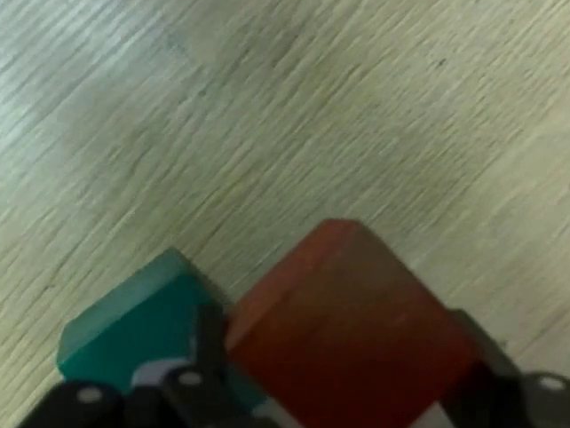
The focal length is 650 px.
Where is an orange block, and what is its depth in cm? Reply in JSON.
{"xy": [352, 346], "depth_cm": 14.3}
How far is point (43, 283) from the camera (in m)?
0.24
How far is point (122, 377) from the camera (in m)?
0.19
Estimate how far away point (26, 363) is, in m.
0.24
